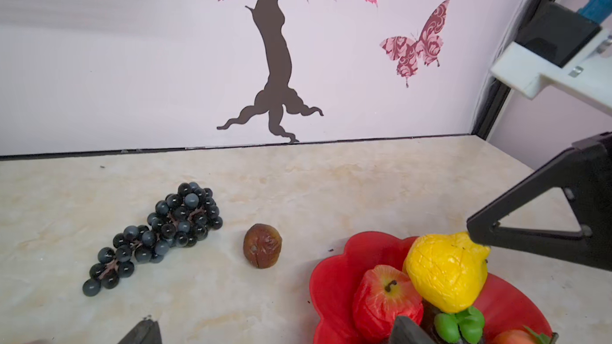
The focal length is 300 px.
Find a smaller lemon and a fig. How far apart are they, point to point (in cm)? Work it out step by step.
Smaller lemon: pixel (445, 264), depth ≈ 23.5 cm
Fig: pixel (262, 242), depth ≈ 36.8 cm
Offset across the image ≈ 14.9 cm
Depth offset = 36.8 − 23.5 = 13.3 cm
Distance = √(offset across the image² + depth offset²) = √(14.9² + 13.3²) = 20.0 cm
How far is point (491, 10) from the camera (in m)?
0.70
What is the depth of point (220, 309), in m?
0.34
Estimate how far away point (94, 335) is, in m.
0.30
